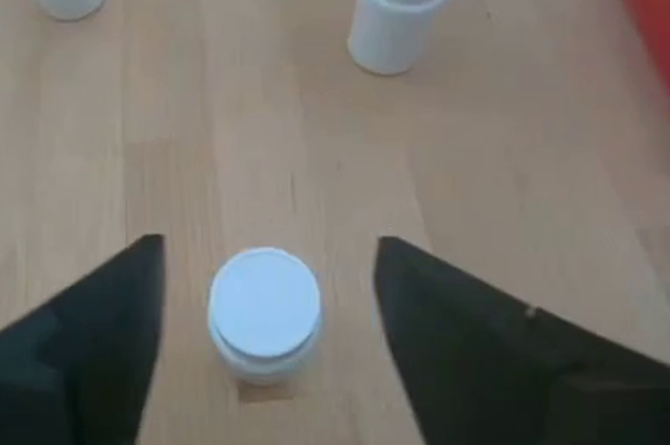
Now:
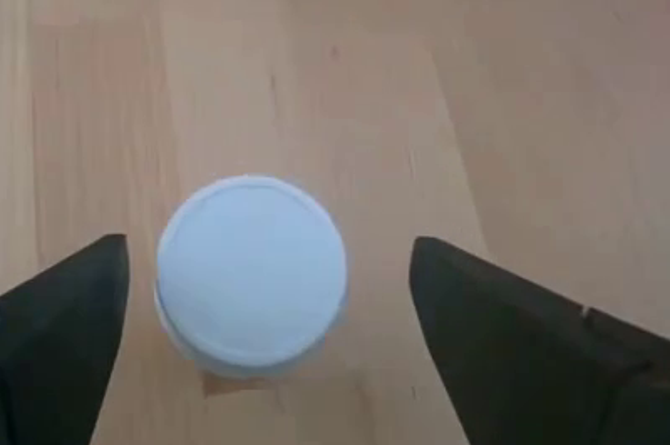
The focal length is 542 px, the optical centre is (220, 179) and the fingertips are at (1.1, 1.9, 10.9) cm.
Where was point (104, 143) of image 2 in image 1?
[173, 226]
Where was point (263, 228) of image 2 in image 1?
[270, 279]
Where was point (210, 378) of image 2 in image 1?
[243, 386]
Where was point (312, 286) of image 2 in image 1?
[299, 312]
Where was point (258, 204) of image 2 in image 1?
[268, 266]
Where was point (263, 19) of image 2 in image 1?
[286, 138]
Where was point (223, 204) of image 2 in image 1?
[248, 266]
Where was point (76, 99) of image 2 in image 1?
[154, 195]
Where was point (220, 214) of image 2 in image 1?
[243, 270]
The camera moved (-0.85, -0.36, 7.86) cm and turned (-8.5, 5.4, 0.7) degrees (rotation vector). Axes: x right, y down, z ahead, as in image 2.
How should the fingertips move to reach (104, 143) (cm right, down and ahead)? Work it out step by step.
In image 1: (173, 226)
Lens distortion: small
With the camera's turn undone = (173, 226) rotated by (8.5, -5.4, -0.7) degrees = (121, 146)
Disparity in x = 121 − 104 = 17 px
Pixels from centre = 121 − 220 = -99 px
Depth = (focal length × move right − pixels from centre × move ahead) / disparity = (542 × (-0.85) − (-99) × 7.86) / 17 = (-460.7 − (-778.14)) / 17 = 317.44 / 17 = 18.7 cm
Right of the camera = (x − centre x) × depth / focal length = (104 − 220) × 18.7 / 542 = -4.0 cm
Down from the camera = (y − centre y) × depth / focal length = (143 − 179) × 18.7 / 542 = -1.2 cm
From the fingertips = (right, down, depth) − fingertips = (-4.0, -1.2, 18.7) − (1.1, 1.9, 10.9) = (-5.1, -3.1, 7.8) cm
Between the fingers? no
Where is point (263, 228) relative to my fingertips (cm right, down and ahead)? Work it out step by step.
In image 1: (270, 279)
Lens distortion: small
With the camera's turn undone = (270, 279) rotated by (8.5, -5.4, -0.7) degrees = (219, 197)
Disparity in x = 219 − 263 = -44 px
Pixels from centre = 219 − 220 = -1 px
Depth = (focal length × move right − pixels from centre × move ahead) / disparity = (542 × (-0.85) − (-1) × 7.86) / (-44) = (-460.7 − (-7.86)) / (-44) = -452.84 / (-44) = 10.3 cm
Right of the camera = (x − centre x) × depth / focal length = (263 − 220) × 10.3 / 542 = 0.8 cm
Down from the camera = (y − centre y) × depth / focal length = (228 − 179) × 10.3 / 542 = 0.9 cm
From the fingertips = (right, down, depth) − fingertips = (0.8, 0.9, 10.3) − (1.1, 1.9, 10.9) = (-0.3, -1.0, -0.6) cm
Between the fingers? maybe
